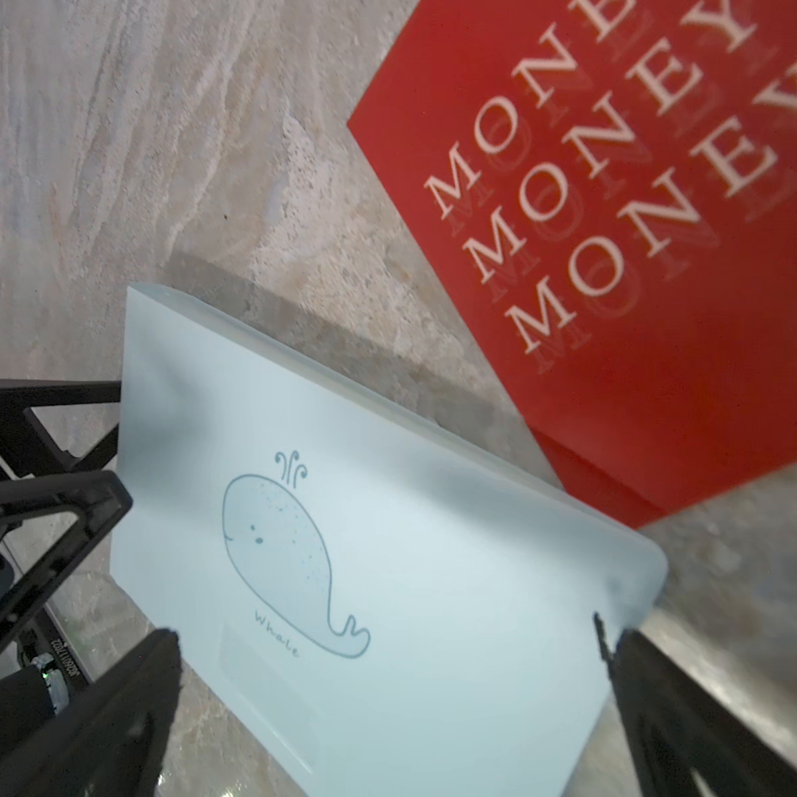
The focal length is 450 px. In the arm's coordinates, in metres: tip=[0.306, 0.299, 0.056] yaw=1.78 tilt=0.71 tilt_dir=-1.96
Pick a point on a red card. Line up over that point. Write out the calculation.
Red card: at (739, 239)
Spot straight below the gripper: (472, 593)
Gap right in the picture ≈ 0.053 m
Gap up in the picture ≈ 0.082 m
Picture right, in the arm's axes = (cos(yaw), sin(yaw)) = (cos(1.78), sin(1.78)) = (-0.208, 0.978)
Picture up, in the arm's axes = (-sin(yaw), cos(yaw)) = (-0.978, -0.208)
Move = gap right × picture right + gap up × picture up = 0.053 × (-0.208, 0.978) + 0.082 × (-0.978, -0.208) = (-0.091, 0.035) m
Target = tip + move = (0.306, 0.299) + (-0.091, 0.035) = (0.215, 0.334) m
Distance to move = √((-0.091)² + 0.035²) = 0.097 m
Lined up already (within 0.02 m)? 0.097 ≥ 0.02, so no
